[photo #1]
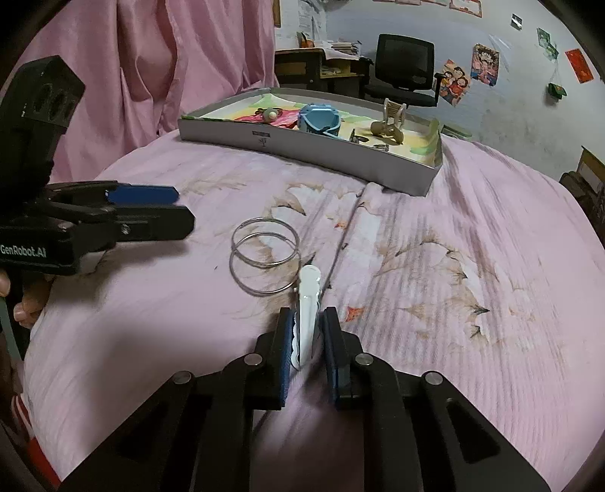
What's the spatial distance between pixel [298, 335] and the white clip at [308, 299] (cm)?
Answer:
2.0
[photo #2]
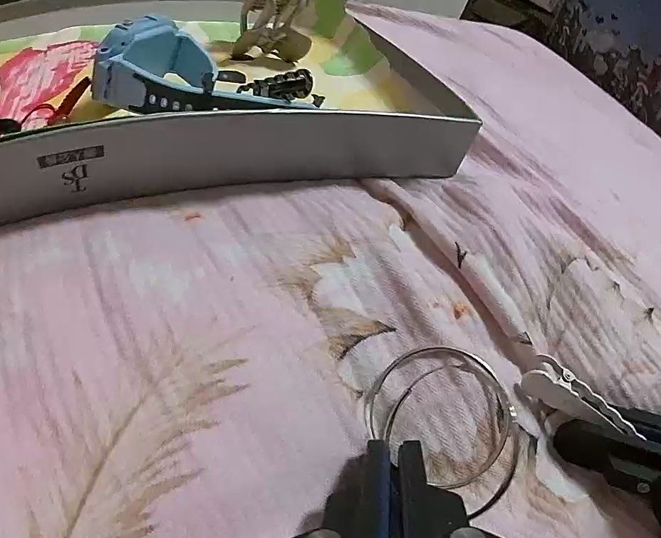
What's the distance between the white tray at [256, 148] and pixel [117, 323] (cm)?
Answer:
8.2
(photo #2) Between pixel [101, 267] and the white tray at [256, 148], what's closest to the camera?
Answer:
pixel [101, 267]
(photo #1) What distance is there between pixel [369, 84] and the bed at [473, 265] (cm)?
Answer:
178.9
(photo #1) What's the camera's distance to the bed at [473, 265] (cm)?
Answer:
13.0
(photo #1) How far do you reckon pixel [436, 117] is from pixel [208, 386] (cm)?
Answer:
224.2
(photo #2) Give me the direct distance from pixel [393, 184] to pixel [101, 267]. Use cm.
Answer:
12.3
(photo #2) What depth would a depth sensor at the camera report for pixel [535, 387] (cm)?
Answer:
12.9
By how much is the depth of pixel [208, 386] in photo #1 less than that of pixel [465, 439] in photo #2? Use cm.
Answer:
4.9
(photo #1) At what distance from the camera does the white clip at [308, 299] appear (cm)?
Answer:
11.6
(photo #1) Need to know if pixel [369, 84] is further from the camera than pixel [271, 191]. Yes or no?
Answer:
yes
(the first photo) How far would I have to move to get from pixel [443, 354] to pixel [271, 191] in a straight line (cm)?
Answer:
16.4
